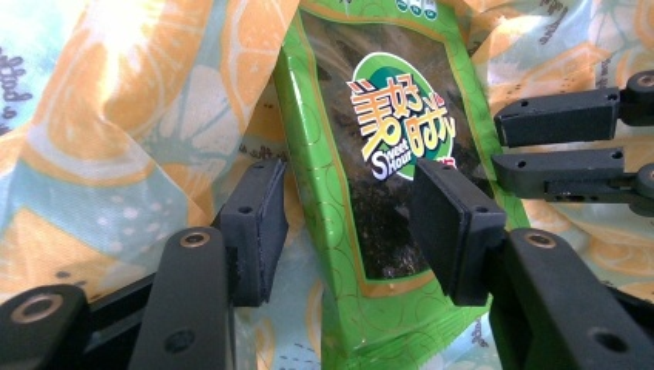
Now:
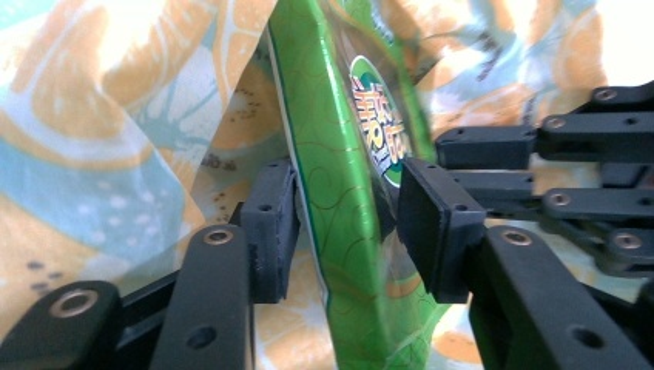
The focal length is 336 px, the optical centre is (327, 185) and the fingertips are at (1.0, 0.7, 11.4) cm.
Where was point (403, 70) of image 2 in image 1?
[454, 42]
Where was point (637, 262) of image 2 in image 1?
out of view
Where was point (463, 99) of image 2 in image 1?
[523, 67]
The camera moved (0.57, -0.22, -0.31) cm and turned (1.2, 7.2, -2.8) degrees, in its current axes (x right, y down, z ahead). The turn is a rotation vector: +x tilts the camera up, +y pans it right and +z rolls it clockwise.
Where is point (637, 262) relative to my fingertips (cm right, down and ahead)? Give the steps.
Same point in image 1: out of view, so can't triangulate
Depth ≈ 10.8 cm
Right of the camera = (x − centre x) × depth ÷ focal length = (637 − 327) × 10.8 ÷ 336 = 10.0 cm
Down from the camera = (y − centre y) × depth ÷ focal length = (262 − 185) × 10.8 ÷ 336 = 2.5 cm
From the fingertips = (right, down, depth) − fingertips = (10.0, 2.5, 10.8) − (1.0, 0.7, 11.4) = (9.0, 1.8, -0.6) cm
If I closed now, would that point be between the fingertips? no
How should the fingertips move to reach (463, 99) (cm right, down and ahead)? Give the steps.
Same point in image 1: (523, 67)
Lens distortion: small, but the parallax is too slight for a reliable depth
Depth ≈ 15.4 cm
Right of the camera = (x − centre x) × depth ÷ focal length = (463 − 327) × 15.4 ÷ 336 = 6.2 cm
Down from the camera = (y − centre y) × depth ÷ focal length = (99 − 185) × 15.4 ÷ 336 = -3.9 cm
From the fingertips = (right, down, depth) − fingertips = (6.2, -3.9, 15.4) − (1.0, 0.7, 11.4) = (5.2, -4.6, 4.0) cm
If I closed now, would that point be between the fingertips? no
